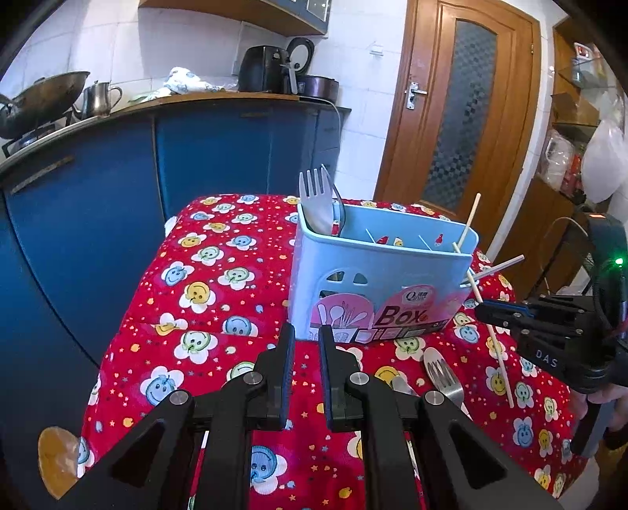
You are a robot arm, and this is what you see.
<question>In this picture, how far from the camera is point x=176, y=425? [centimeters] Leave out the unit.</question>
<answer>5.3</answer>
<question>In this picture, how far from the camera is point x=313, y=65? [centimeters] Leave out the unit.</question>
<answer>116.4</answer>
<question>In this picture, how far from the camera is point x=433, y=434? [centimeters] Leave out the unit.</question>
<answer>4.9</answer>
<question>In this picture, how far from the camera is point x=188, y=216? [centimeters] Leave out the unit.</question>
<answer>36.1</answer>
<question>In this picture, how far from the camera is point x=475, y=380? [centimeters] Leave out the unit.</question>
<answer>18.6</answer>
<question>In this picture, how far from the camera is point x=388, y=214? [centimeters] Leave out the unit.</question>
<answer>21.2</answer>
